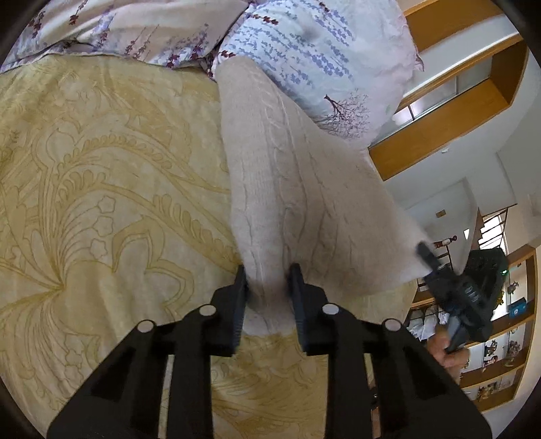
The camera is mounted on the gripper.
### depth from camera for point (276, 394)
(in cm) Number only.
11.1

### ok so point (146, 85) and point (114, 202), which one is further away from the camera in this shot
point (146, 85)

### What's the 3D distance point (276, 394) to point (114, 202) in cm? Number only.
16.6

### Would you say point (256, 321) lies more than 21 centimeters from where the camera is?
No.

### distance from point (173, 209) to point (190, 239) in cm? Number only.
2.2

### Is point (173, 209) nearer than 30 centimeters to the camera or not?
Yes.

### Tell me the distance from the viewpoint to point (190, 239). (in cm) Number only.
11.9

### Say whether point (106, 146) is located less than 22 centimeters from the camera that shot this.
Yes.

